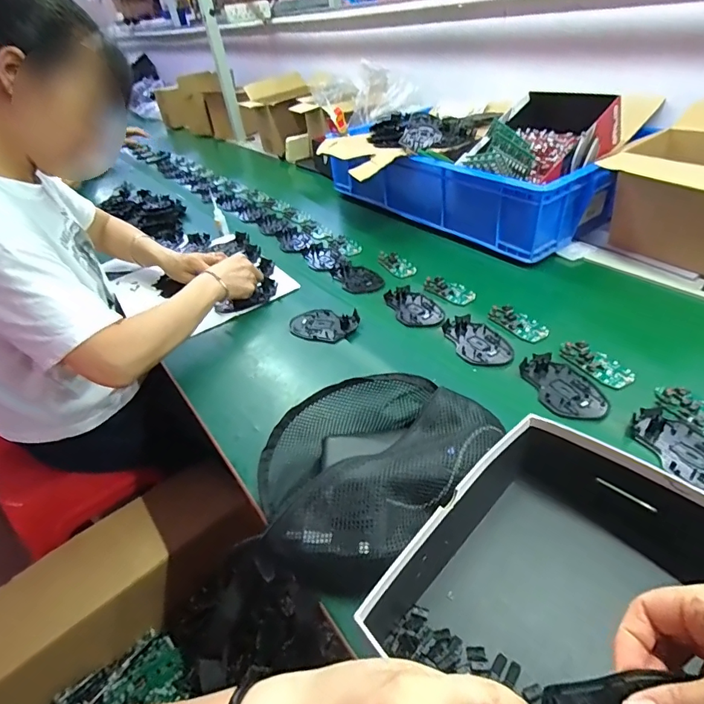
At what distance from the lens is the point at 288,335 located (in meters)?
0.723

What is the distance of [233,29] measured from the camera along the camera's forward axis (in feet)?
5.356

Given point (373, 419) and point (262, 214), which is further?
point (262, 214)

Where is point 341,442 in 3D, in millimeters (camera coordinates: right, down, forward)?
(-12, 102, 502)

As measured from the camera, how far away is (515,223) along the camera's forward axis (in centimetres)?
78.5

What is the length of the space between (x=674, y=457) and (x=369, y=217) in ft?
2.765

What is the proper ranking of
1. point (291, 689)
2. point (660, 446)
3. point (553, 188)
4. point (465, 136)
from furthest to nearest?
1. point (465, 136)
2. point (553, 188)
3. point (660, 446)
4. point (291, 689)

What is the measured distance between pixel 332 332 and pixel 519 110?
608 mm

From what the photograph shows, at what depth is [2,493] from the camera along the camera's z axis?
78.0 centimetres

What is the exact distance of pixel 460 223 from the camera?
891 millimetres

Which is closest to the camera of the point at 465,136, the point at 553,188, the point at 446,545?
the point at 446,545

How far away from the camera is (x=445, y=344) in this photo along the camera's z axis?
65.9 cm

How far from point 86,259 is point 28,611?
0.582m

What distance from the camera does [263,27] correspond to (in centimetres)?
168.2

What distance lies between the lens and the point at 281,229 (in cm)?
106.1

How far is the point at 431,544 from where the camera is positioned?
0.365m

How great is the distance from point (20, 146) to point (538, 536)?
810 millimetres

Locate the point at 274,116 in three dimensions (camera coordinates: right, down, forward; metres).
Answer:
(-0.253, -0.766, 1.451)

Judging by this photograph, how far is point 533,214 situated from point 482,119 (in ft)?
1.358

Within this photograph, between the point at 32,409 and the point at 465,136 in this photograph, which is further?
the point at 465,136

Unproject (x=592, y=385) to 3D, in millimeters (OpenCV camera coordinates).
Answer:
(303, 42, 561)

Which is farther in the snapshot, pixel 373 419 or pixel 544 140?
pixel 544 140

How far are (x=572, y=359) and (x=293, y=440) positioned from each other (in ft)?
1.247
